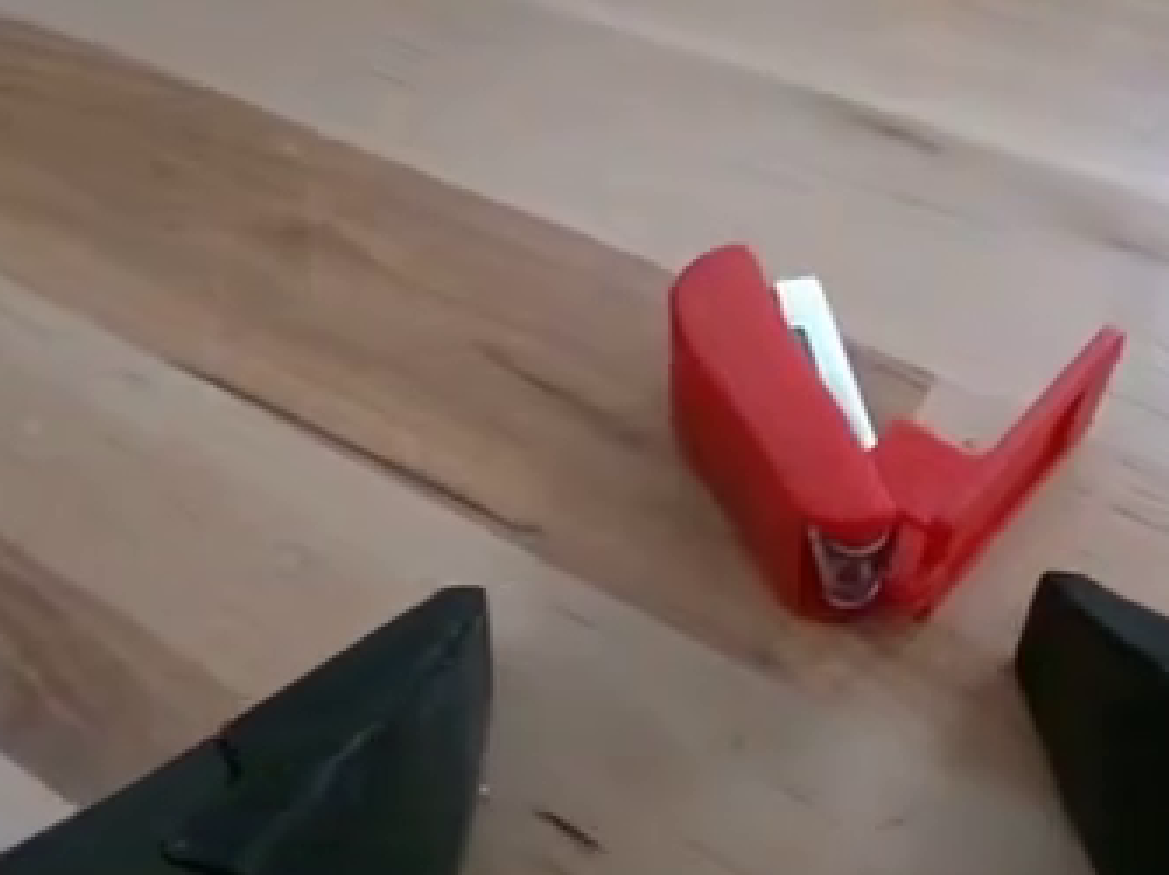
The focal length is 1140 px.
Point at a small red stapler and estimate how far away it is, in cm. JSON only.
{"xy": [848, 470], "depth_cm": 10.1}
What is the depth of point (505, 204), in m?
0.156
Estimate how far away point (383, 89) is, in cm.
17.2
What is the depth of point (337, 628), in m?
0.116
